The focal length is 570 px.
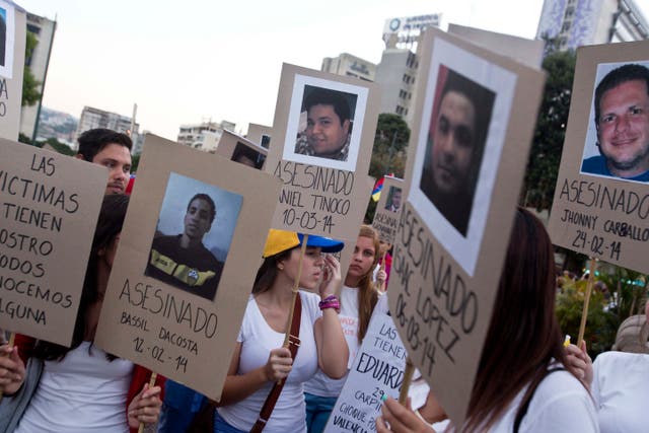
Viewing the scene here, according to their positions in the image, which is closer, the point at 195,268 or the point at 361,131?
the point at 195,268

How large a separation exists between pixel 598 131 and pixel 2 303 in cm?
259

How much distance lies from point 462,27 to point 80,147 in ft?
11.8

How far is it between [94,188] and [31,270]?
1.35ft

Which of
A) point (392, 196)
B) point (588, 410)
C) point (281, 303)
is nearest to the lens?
point (588, 410)

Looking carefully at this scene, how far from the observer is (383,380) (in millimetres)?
2775

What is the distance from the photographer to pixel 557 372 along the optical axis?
1.51 m

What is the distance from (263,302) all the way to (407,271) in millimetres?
1635

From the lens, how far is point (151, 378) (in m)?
2.29

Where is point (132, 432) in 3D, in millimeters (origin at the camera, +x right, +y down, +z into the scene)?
(-818, 920, 2422)

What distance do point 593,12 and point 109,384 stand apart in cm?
7772

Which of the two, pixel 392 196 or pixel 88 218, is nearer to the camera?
pixel 88 218

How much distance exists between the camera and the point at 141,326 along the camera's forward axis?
2.24m

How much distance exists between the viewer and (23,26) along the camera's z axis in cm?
303

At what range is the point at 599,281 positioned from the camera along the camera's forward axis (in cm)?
986

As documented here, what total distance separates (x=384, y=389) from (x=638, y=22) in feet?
295

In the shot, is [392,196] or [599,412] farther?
[392,196]

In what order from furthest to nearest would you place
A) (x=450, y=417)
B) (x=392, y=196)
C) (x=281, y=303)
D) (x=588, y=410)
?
1. (x=392, y=196)
2. (x=281, y=303)
3. (x=588, y=410)
4. (x=450, y=417)

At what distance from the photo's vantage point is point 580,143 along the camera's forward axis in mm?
2592

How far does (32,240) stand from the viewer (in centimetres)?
220

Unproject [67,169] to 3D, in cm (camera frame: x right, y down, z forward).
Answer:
(-99, -18, 219)

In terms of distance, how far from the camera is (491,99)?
1.06 meters

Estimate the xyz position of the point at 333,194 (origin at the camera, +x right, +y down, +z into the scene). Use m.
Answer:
(0.05, -0.13, 3.20)
